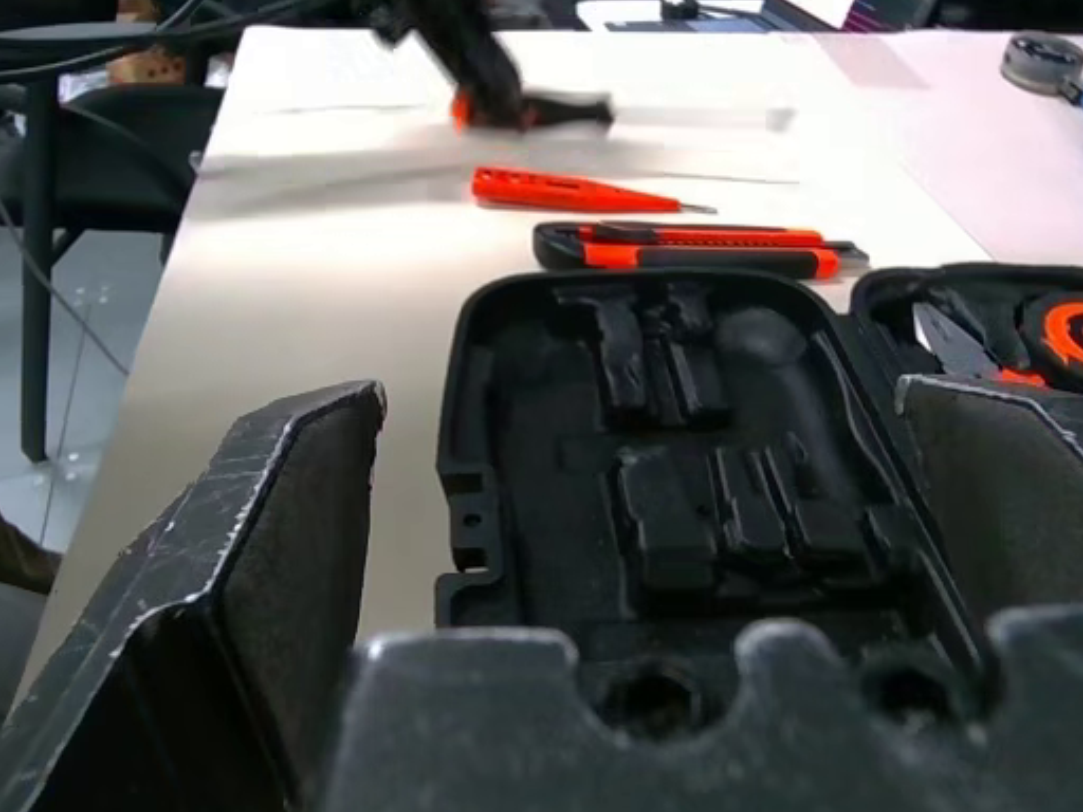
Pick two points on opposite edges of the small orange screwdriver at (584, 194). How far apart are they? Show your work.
Real size ≈ 12.7 cm
Edges: (472, 183), (712, 207)
Size in pixels = sqrt((712 - 472)^2 + (207 - 183)^2) = 241 px
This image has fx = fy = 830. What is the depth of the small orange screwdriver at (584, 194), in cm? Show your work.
Depth = focal length * real size / size in pixels = 830 * 12.7 / 241 = 43.7 cm
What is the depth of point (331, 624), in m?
0.076
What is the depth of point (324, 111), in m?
0.497
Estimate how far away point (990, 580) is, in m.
0.082
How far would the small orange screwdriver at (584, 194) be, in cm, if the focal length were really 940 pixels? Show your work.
Depth = focal length * real size / size in pixels = 940 * 12.7 / 241 = 49.5 cm
